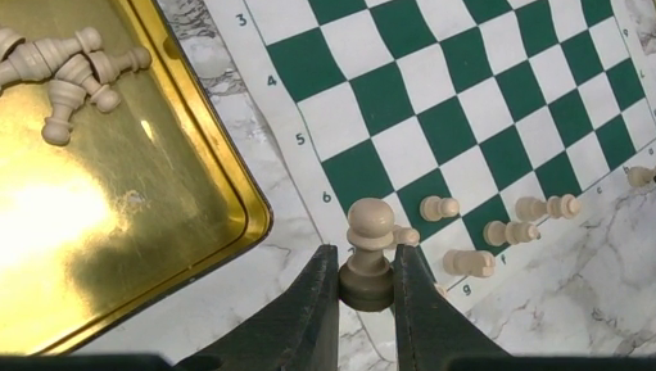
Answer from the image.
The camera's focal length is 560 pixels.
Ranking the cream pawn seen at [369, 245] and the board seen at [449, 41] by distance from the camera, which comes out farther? The board
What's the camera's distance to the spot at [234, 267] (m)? ~0.307 m
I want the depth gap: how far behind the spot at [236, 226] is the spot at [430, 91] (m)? ~0.058 m
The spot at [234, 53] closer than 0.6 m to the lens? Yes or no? Yes
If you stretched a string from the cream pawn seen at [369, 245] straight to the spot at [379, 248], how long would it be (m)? ~0.003 m
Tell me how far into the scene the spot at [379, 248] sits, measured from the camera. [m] ~0.139 m
